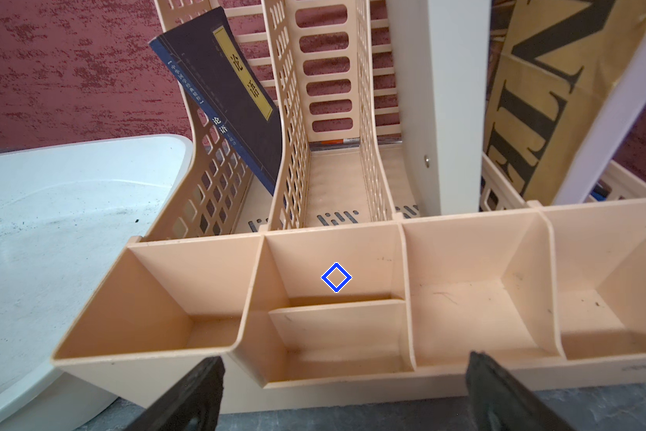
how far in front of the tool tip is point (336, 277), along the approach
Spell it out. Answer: nine centimetres
